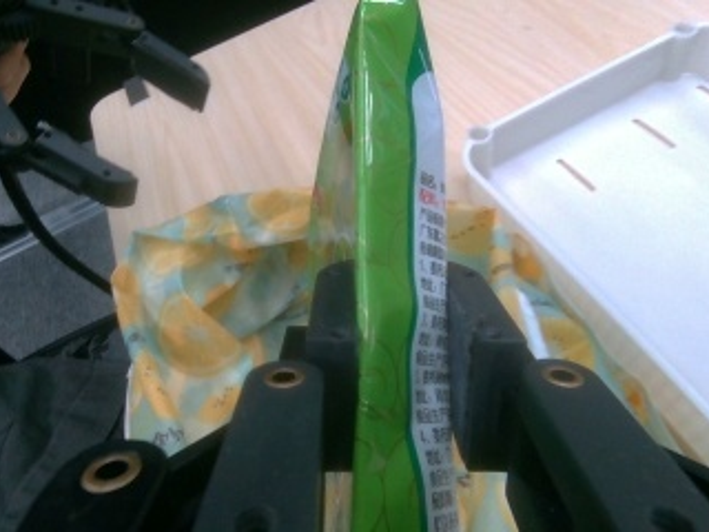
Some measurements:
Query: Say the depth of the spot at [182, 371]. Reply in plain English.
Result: Looking through the camera, the spot at [182, 371] is about 10.3 in away.
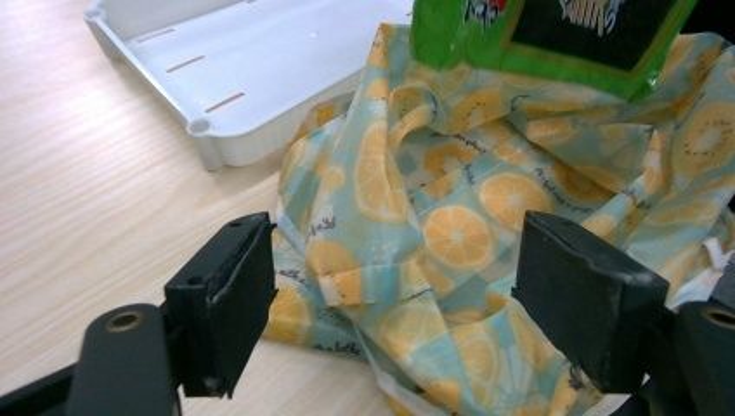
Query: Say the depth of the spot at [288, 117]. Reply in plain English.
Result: Looking through the camera, the spot at [288, 117] is about 10.1 in away.
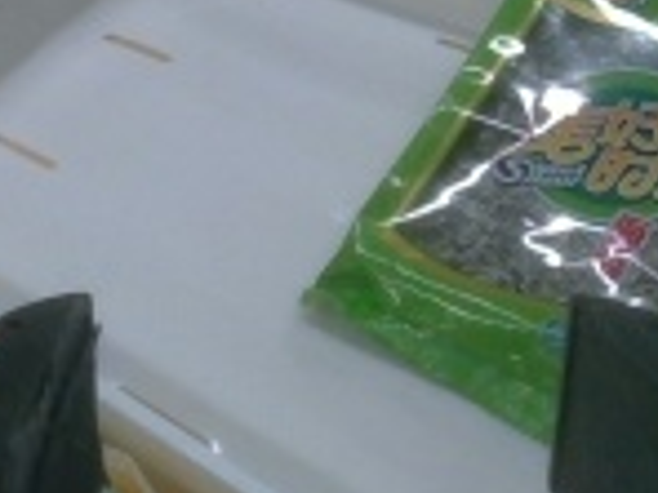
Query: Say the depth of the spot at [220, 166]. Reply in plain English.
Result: Looking through the camera, the spot at [220, 166] is about 12.8 in away.
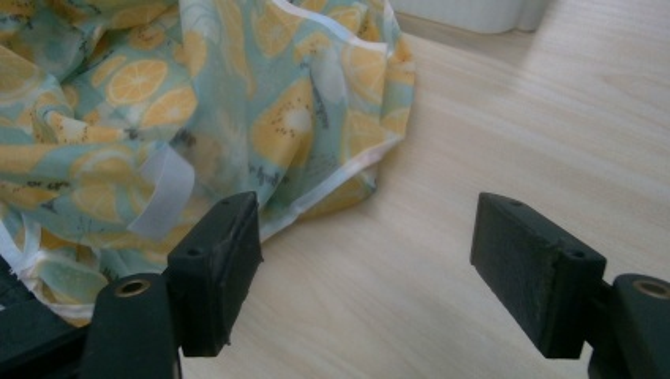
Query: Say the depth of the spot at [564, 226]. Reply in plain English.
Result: Looking through the camera, the spot at [564, 226] is about 6.2 in away.
